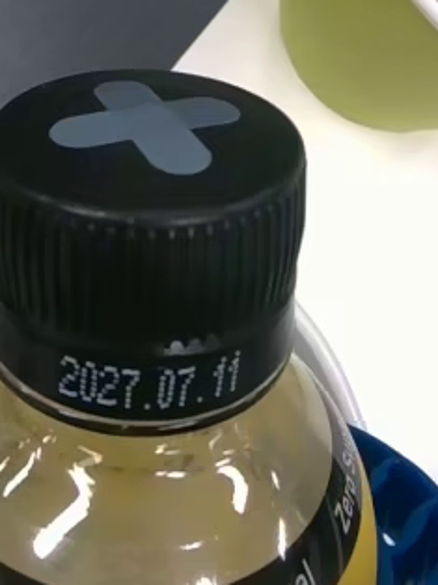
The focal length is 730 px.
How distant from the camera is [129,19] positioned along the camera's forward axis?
0.893 metres

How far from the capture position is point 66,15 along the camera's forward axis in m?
0.894

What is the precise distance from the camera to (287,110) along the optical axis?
470mm

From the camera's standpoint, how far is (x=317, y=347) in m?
0.247

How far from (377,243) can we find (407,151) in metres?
0.062

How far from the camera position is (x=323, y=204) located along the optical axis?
476mm

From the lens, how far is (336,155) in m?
0.475

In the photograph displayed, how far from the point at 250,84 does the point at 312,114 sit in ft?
0.144

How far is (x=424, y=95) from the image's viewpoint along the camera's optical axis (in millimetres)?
330

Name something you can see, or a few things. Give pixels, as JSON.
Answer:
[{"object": "black cap", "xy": [140, 209]}]

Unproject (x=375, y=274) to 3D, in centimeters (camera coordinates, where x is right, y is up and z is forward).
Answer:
(9.8, 1.3, 48.4)

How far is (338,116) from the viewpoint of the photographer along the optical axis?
1.553ft

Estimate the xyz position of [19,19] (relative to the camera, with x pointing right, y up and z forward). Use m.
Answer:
(-0.258, 0.354, 0.894)
